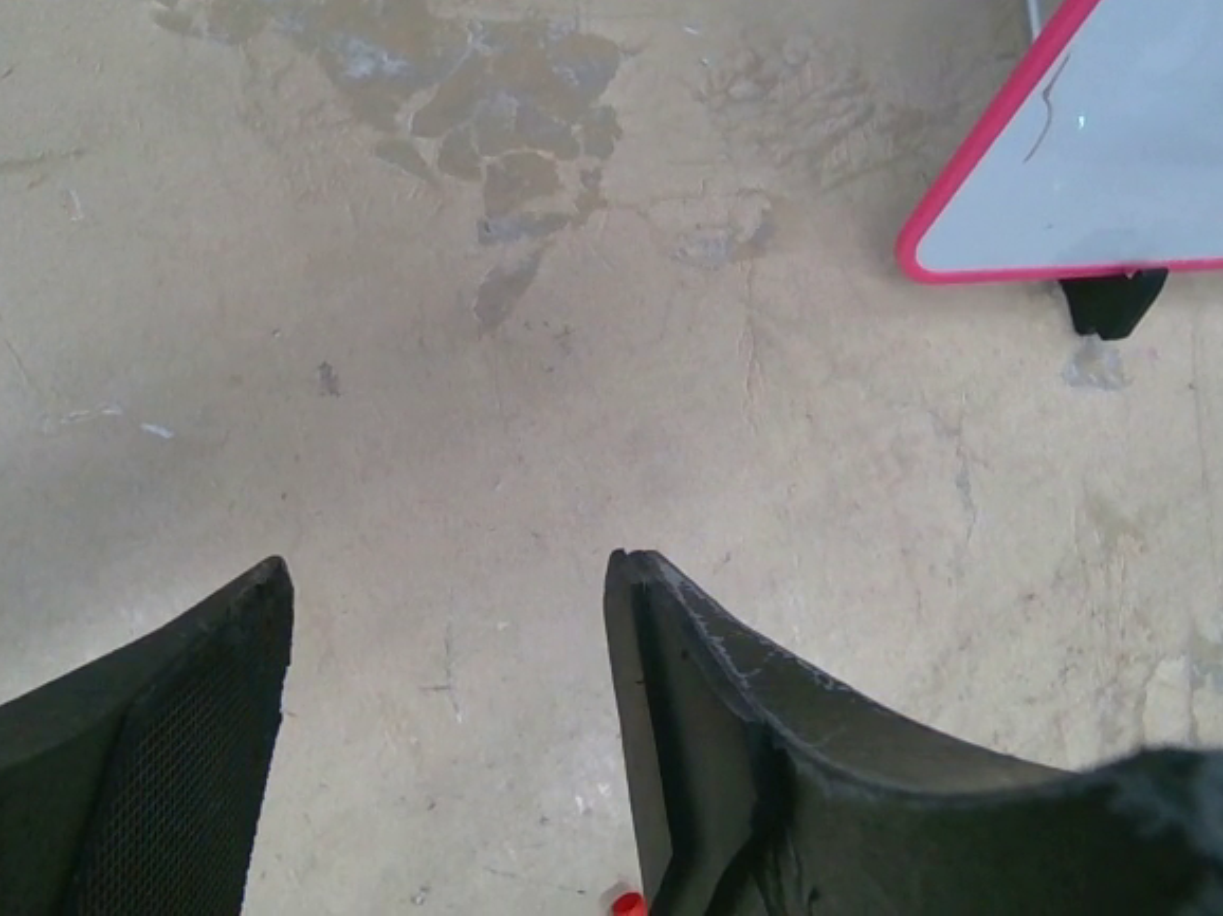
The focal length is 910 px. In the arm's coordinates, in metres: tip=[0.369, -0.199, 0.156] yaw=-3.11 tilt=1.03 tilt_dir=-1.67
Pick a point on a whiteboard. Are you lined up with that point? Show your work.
Whiteboard: at (1181, 144)
Where the gripper would land if lowered vertically: (386, 571)
Error right in the picture ≈ 0.239 m
Error up in the picture ≈ 0.133 m
Picture right, in the arm's axes = (cos(yaw), sin(yaw)) = (cos(-3.11), sin(-3.11)) = (-1.000, -0.032)
Picture up, in the arm's axes = (-sin(yaw), cos(yaw)) = (0.032, -1.000)
Move = error right * picture right + error up * picture up = 0.239 * (-1.000, -0.032) + 0.133 * (0.032, -1.000) = (-0.235, -0.141) m
New position = tip + move = (0.369, -0.199) + (-0.235, -0.141) = (0.134, -0.340) m
Distance to move = sqrt((-0.235)^2 + (-0.141)^2) = 0.274 m
Lined up (within 0.02 m)? 0.274 >= 0.02, so no
